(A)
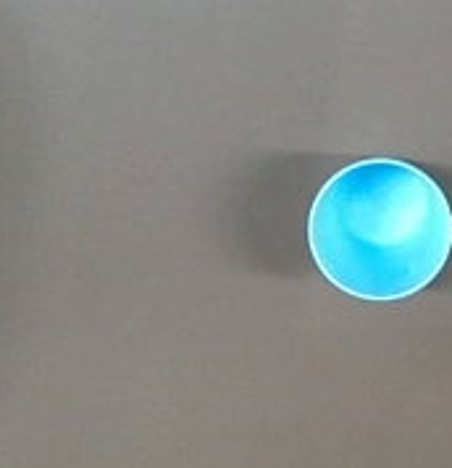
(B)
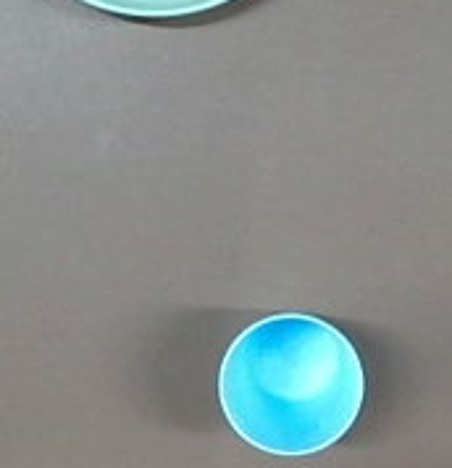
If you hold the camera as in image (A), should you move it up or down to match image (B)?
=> Up
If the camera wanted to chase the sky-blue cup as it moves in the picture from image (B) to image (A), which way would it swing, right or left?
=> Right
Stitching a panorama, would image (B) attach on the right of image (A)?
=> Yes
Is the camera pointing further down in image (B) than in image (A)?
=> No
